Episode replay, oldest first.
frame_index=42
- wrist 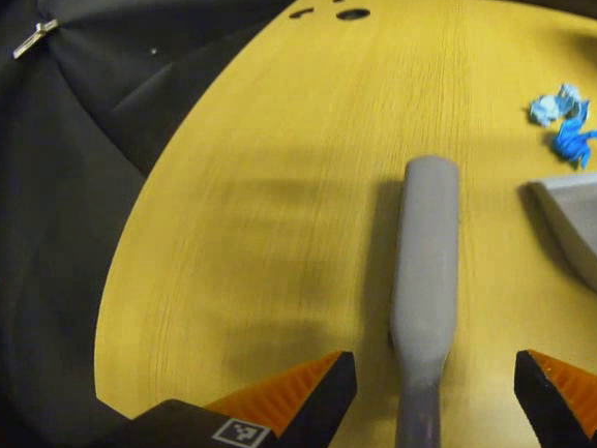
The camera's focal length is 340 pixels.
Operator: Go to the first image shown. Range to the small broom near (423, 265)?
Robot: around 15.9 centimeters
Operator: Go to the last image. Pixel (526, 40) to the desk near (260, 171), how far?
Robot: around 40.2 centimeters
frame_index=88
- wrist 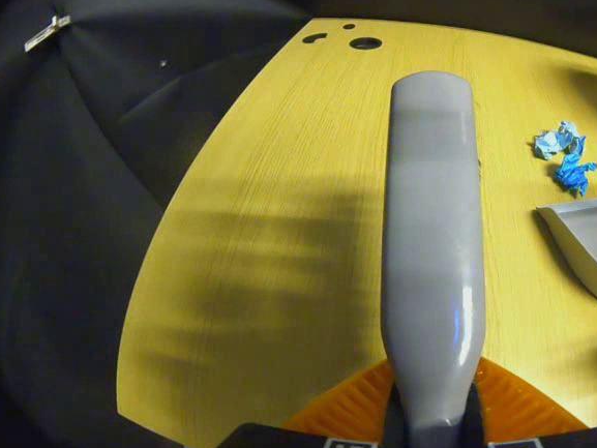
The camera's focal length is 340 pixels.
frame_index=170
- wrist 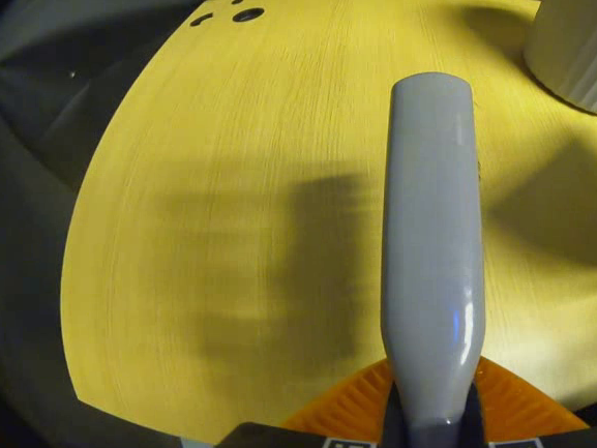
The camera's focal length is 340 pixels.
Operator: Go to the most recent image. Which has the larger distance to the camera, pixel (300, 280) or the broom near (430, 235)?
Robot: pixel (300, 280)
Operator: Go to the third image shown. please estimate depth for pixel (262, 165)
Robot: around 28.0 centimeters
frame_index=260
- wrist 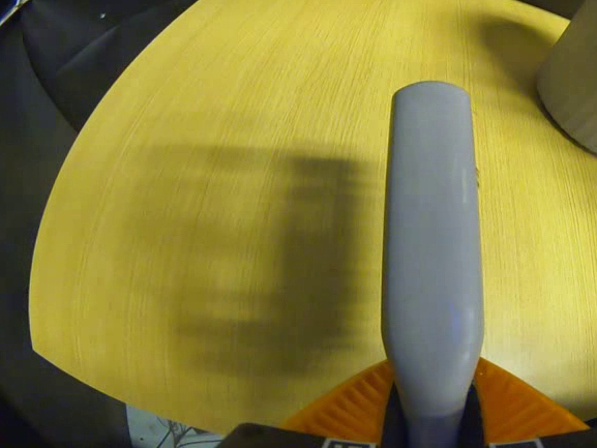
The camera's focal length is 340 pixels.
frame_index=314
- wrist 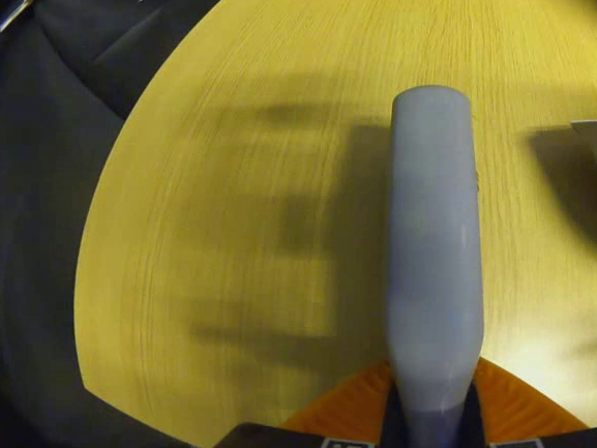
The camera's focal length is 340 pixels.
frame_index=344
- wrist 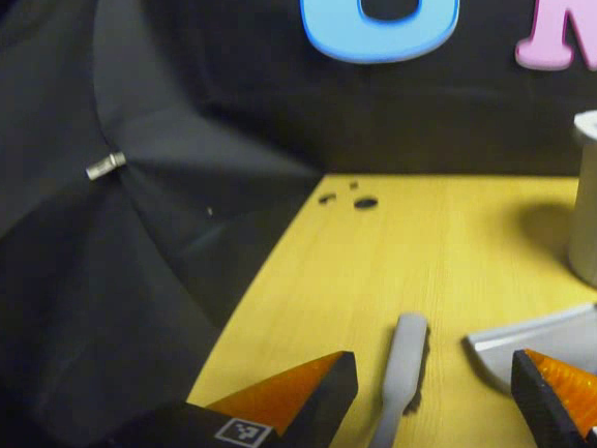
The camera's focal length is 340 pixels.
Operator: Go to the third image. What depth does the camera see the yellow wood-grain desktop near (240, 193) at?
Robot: around 27.2 centimeters
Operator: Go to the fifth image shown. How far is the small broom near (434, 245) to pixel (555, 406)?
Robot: around 7.8 centimeters
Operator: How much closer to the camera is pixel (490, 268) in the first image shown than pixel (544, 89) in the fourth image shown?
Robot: 6.3 centimeters
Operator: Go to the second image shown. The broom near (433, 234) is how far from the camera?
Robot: around 9.9 centimeters
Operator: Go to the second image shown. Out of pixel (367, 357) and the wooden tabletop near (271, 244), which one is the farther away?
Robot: the wooden tabletop near (271, 244)
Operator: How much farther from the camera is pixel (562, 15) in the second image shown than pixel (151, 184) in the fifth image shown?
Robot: 10.2 centimeters
